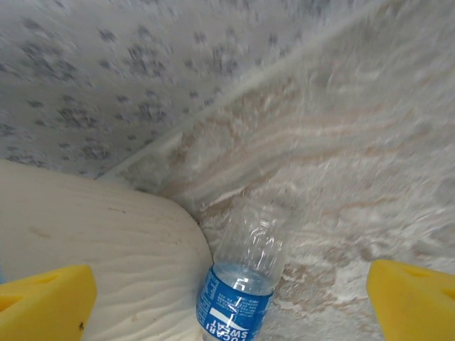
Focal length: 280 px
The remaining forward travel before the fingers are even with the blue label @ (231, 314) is 8.8 cm.
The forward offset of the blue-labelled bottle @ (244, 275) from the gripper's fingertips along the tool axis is 11.6 cm.
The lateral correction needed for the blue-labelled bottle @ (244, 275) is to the right.
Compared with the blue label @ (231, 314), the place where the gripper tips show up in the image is higher.
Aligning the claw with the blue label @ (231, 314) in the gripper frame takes 0.2 cm to the right and 13.4 cm down.
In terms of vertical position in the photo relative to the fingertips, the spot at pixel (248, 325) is further down.
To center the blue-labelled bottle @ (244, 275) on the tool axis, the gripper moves 1.4 cm to the right and 11.9 cm down.
